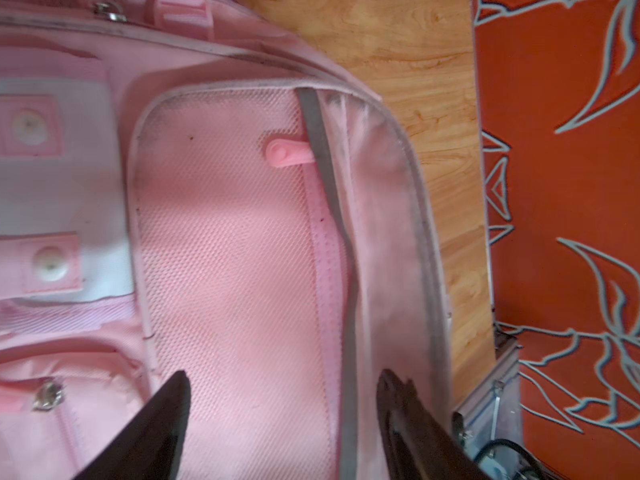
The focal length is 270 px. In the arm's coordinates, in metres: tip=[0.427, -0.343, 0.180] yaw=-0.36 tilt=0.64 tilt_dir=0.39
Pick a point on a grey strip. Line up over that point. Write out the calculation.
Grey strip: pixel (306, 94)
Spot straight below the gripper: (223, 323)
Error right in the picture ≈ 0.049 m
Error up in the picture ≈ 0.123 m
Picture right, in the arm's axes = (cos(yaw), sin(yaw)) = (cos(-0.36), sin(-0.36)) = (0.936, -0.352)
Picture up, in the arm's axes = (-sin(yaw), cos(yaw)) = (0.352, 0.936)
Move = error right × picture right + error up × picture up = 0.049 × (0.936, -0.352) + 0.123 × (0.352, 0.936) = (0.089, 0.098) m
New position = tip + move = (0.427, -0.343) + (0.089, 0.098) = (0.516, -0.245) m
Length of the move = √(0.089² + 0.098²) = 0.132 m
Lined up to begin with (within 0.02 m)? 0.132 ≥ 0.02, so no
